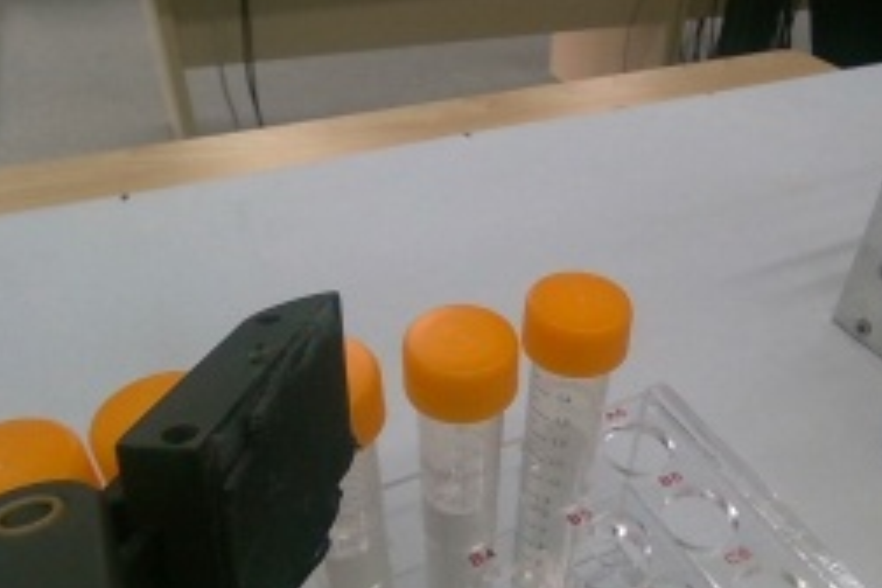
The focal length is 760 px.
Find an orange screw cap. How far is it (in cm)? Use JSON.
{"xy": [463, 337], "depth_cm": 13.5}
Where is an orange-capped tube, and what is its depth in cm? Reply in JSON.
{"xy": [19, 453], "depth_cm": 10.7}
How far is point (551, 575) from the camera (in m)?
0.159
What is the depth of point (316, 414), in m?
0.083
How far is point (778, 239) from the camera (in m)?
0.407
